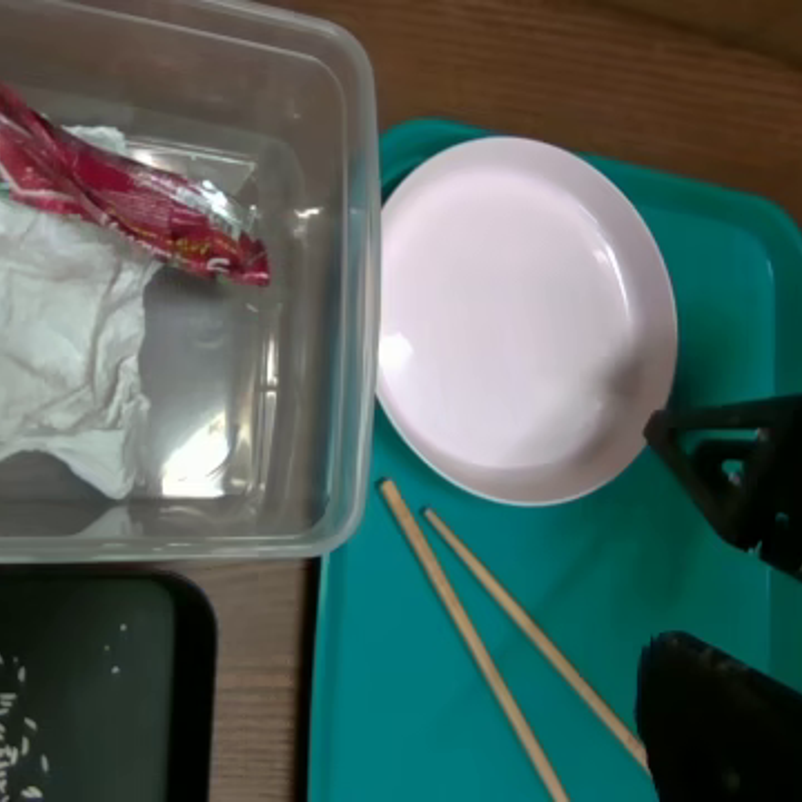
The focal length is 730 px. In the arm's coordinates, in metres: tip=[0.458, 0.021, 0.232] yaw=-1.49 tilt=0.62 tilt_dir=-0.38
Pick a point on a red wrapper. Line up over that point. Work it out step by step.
Red wrapper: pixel (18, 157)
Going straight down, the gripper lands at: (136, 533)
Error right in the image ≈ -0.050 m
Error up in the image ≈ 0.146 m
Image right, in the arm's axes = (cos(yaw), sin(yaw)) = (cos(-1.49), sin(-1.49)) = (0.081, -0.997)
Image up, in the arm's axes = (-sin(yaw), cos(yaw)) = (0.997, 0.081)
Move = error right × image right + error up × image up = -0.050 × (0.081, -0.997) + 0.146 × (0.997, 0.081) = (0.142, 0.062) m
New position = tip + move = (0.458, 0.021) + (0.142, 0.062) = (0.600, 0.083) m
Length of the move = √(0.142² + 0.062²) = 0.155 m
Lined up already (within 0.02 m)? 0.155 ≥ 0.02, so no
